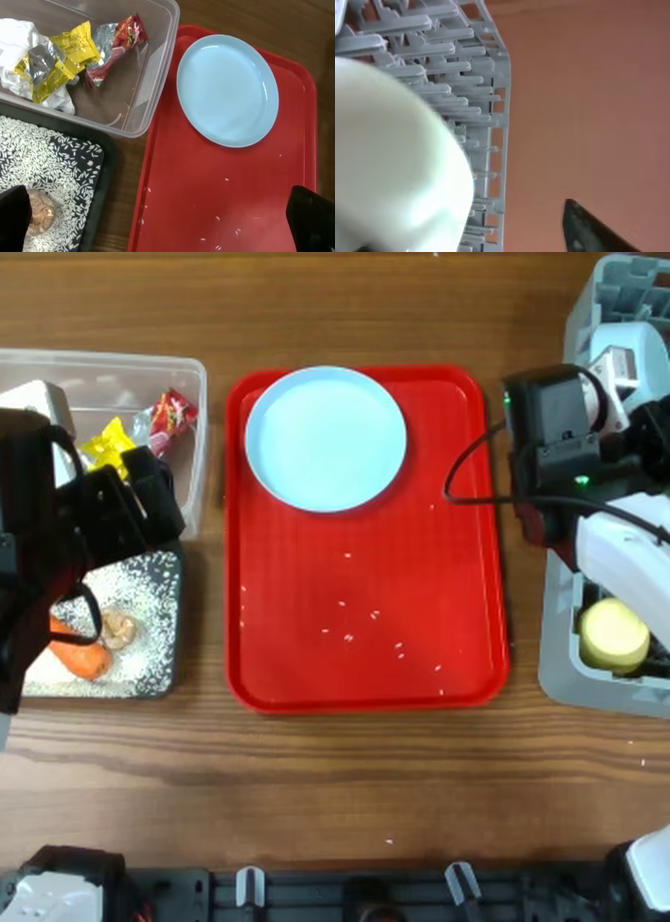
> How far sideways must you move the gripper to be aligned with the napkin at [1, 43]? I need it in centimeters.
left by 18.9 cm
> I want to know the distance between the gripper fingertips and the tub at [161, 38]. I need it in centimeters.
28.8 cm
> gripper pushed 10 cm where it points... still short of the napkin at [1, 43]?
yes
